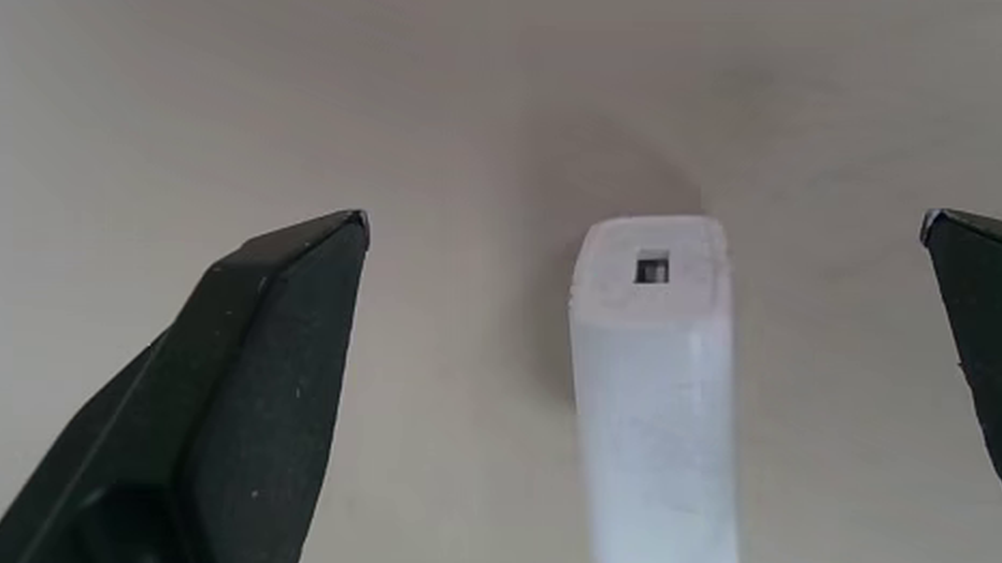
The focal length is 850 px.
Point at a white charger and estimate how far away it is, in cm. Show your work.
Position in the image: (650, 402)
Endpoints: (577, 409), (734, 405)
Apparent span = sqrt((734 - 577)^2 + (409 - 405)^2) = 157 px
True span: about 2.4 cm
Distance = focal length * true span / apparent span = 850 * 2.4 / 157 = 13.0 cm
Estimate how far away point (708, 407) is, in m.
0.127
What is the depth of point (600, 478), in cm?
13.5
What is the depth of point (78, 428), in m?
0.062
